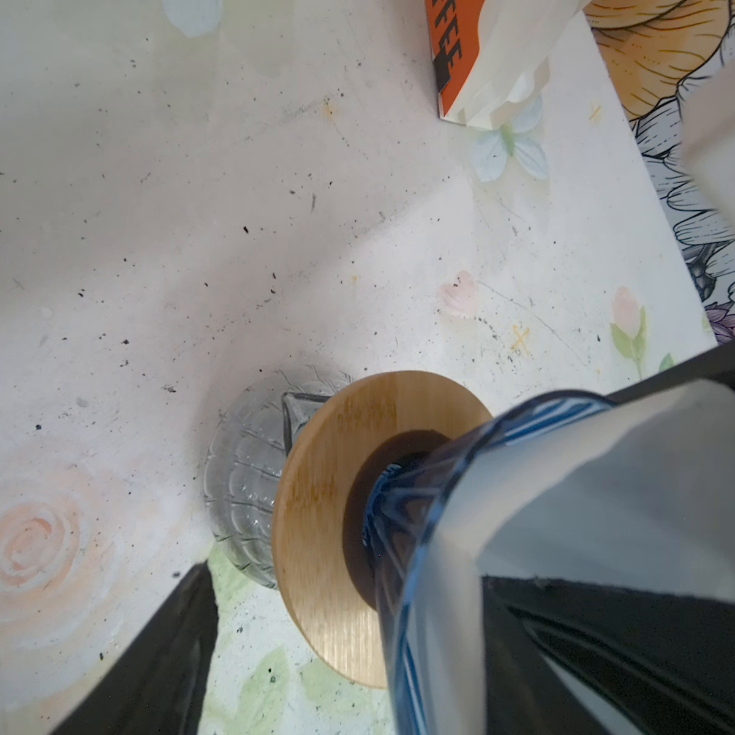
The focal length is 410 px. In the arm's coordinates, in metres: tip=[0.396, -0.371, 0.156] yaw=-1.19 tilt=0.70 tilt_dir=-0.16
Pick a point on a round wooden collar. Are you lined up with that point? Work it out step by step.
Round wooden collar: at (381, 419)
Spot straight below the gripper: (284, 547)
Error right in the image ≈ 0.034 m
Error up in the image ≈ 0.036 m
Image right, in the arm's axes = (cos(yaw), sin(yaw)) = (cos(-1.19), sin(-1.19)) = (0.372, -0.928)
Image up, in the arm's axes = (-sin(yaw), cos(yaw)) = (0.928, 0.372)
Move = error right · image right + error up · image up = 0.034 · (0.372, -0.928) + 0.036 · (0.928, 0.372) = (0.046, -0.018) m
New position = tip + move = (0.396, -0.371) + (0.046, -0.018) = (0.442, -0.389) m
Distance to move = √(0.046² + (-0.018)²) = 0.049 m
Lined up (within 0.02 m)? 0.049 ≥ 0.02, so no
